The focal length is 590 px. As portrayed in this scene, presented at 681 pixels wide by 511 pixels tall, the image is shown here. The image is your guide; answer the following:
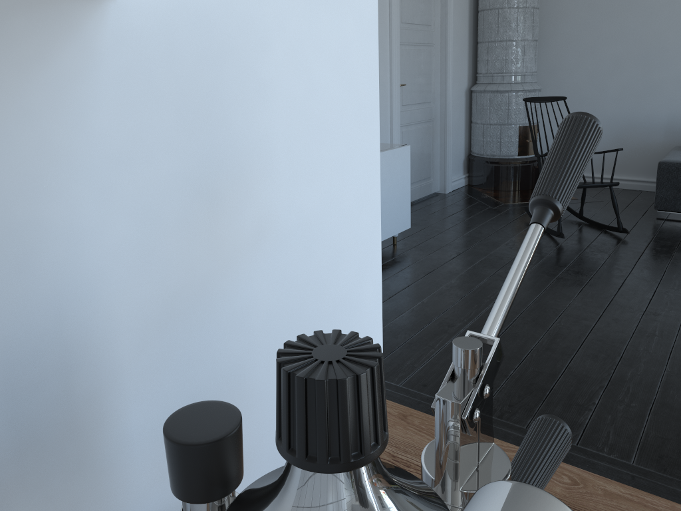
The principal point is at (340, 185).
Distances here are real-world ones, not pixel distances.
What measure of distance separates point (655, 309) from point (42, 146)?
11.0ft

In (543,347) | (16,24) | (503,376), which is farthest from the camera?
(543,347)

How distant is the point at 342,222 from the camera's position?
0.62 metres

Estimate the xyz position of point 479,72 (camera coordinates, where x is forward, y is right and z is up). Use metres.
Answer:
(6.12, 1.45, 1.18)

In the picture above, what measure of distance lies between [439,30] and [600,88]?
5.82ft

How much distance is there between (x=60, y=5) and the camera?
1.17 feet

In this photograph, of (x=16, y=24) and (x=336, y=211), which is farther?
(x=336, y=211)

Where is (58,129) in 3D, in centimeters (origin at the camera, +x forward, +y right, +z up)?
(36, -17, 3)

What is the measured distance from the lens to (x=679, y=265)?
3.71m

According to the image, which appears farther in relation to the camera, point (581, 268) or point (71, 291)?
point (581, 268)

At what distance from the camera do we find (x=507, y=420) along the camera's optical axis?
7.05 ft

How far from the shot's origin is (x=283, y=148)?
1.75ft

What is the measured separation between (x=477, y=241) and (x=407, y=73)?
175 centimetres

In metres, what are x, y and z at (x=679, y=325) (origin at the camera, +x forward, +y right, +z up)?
(2.87, 1.66, -0.69)

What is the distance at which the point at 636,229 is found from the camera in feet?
14.9

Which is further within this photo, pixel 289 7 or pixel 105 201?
pixel 289 7

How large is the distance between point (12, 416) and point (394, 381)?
7.29ft

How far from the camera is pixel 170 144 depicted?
43cm

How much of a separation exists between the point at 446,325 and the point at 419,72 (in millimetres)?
3071

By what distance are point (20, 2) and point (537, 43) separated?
20.3ft

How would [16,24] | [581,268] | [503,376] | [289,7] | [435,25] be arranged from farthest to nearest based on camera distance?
[435,25]
[581,268]
[503,376]
[289,7]
[16,24]

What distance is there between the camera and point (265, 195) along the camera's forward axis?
0.52 metres

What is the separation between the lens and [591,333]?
9.23ft
